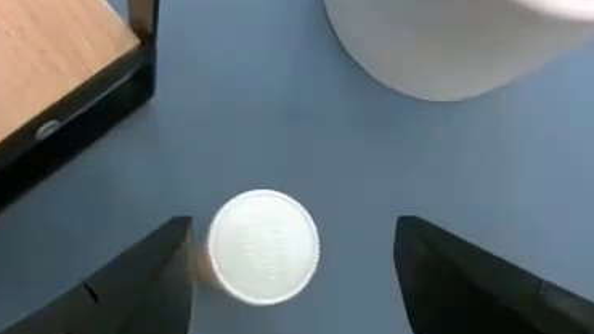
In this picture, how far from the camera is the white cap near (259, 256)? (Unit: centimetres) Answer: 12.0
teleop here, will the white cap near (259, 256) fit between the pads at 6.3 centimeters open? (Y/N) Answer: Y
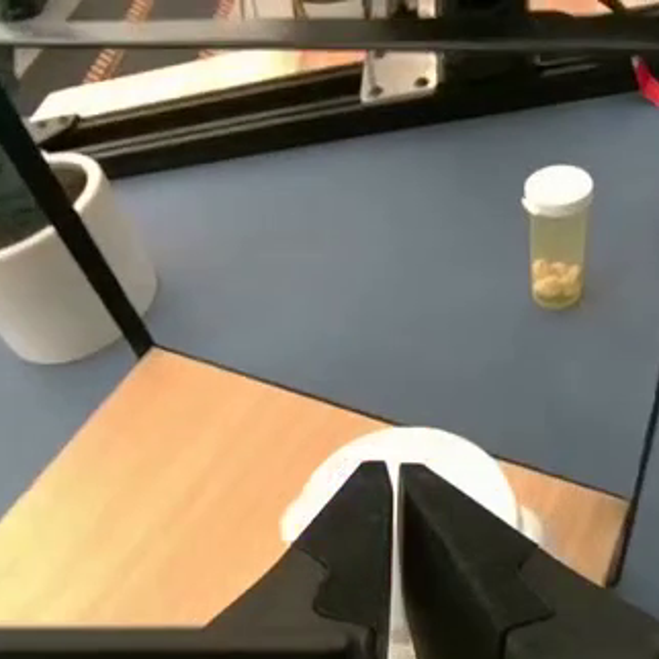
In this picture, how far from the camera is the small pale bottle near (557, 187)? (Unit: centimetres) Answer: 27.0
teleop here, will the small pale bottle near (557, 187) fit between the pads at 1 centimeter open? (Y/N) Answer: N
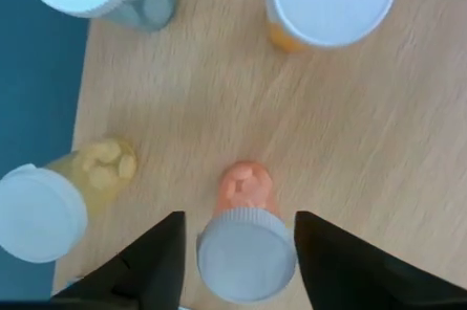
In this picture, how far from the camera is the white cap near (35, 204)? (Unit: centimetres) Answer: 9.2
